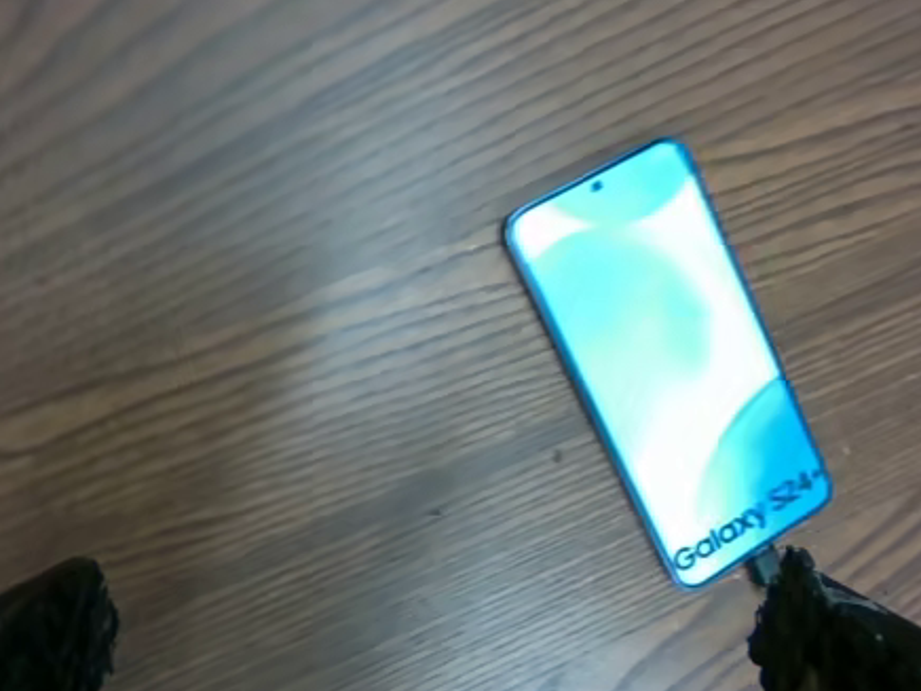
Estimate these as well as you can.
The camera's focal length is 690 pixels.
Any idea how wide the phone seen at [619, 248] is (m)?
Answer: roughly 0.075 metres
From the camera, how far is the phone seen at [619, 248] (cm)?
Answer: roughly 24.2 centimetres
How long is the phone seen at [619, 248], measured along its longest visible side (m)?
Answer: roughly 0.155 metres
